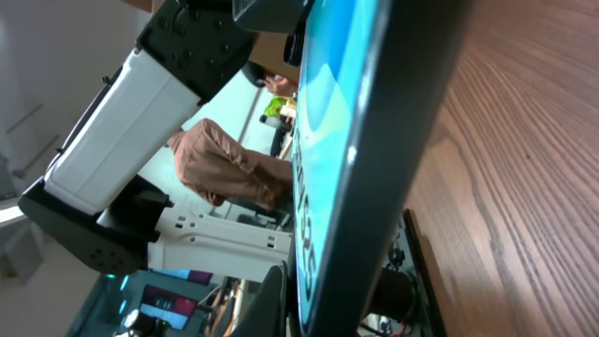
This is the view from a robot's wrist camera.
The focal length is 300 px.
- I'd like to know which is nearer the camera: point (x=440, y=253) or point (x=164, y=43).
- Should be point (x=164, y=43).
- Need depth of point (x=491, y=115) from the camera. Give it in metres.
- It's about 0.412 m away.
- Distance of point (x=96, y=61) from the lens in metres?
- I'd say 2.679 m.
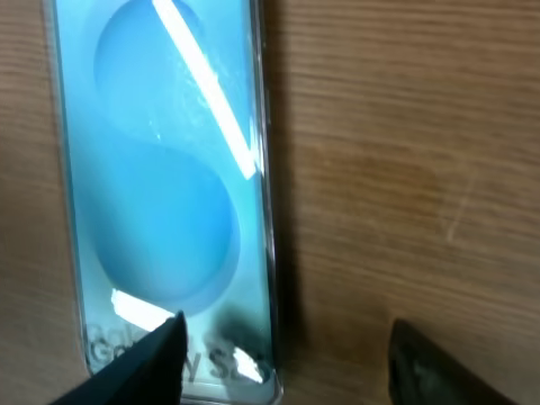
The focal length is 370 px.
- Need depth of point (x=316, y=153) from the camera. Give it in metres.
- It's about 0.102 m away.
- Distance of point (x=289, y=372) from the lens in metres?
- I'd say 0.109 m.
